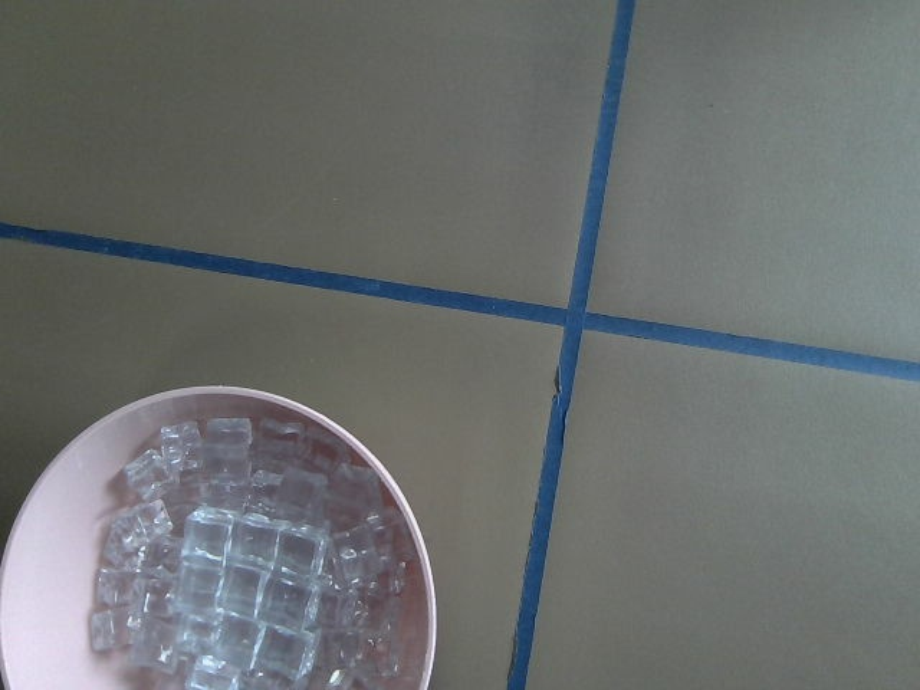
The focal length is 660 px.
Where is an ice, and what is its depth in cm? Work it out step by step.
Pixel: (109, 633)
Opposite edges: (109, 609), (111, 648)
Apparent size = √((111 - 109)² + (648 - 609)²) = 39 px
Real size ≈ 2.0 cm
Depth = focal length · real size / apparent size = 660 · 2.0 / 39 = 33.8 cm
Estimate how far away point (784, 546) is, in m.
0.37
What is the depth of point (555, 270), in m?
0.39
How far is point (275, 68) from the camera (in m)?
0.41
